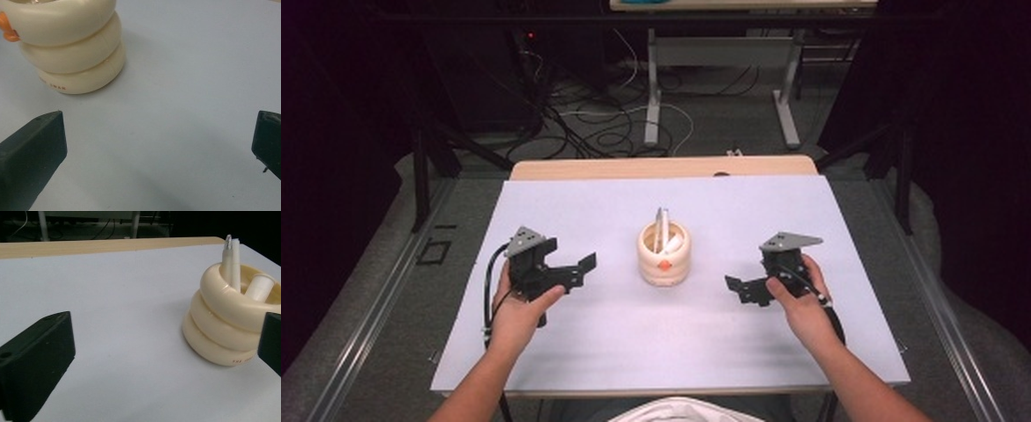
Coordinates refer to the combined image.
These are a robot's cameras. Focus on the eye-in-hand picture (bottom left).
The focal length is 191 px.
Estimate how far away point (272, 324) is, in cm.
8.5
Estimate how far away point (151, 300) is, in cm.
30.6
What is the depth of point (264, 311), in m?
0.18
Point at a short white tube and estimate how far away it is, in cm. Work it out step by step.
Position in the image: (260, 286)
Edges: (251, 283), (270, 292)
Apparent size = √((270 - 251)² + (292 - 283)²) = 21 px
Real size ≈ 2.3 cm
Depth = focal length · real size / apparent size = 191 · 2.3 / 21 = 20.9 cm
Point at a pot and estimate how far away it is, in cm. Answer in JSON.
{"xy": [234, 320], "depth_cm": 18.9}
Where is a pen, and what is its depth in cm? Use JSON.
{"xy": [230, 261], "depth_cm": 22.0}
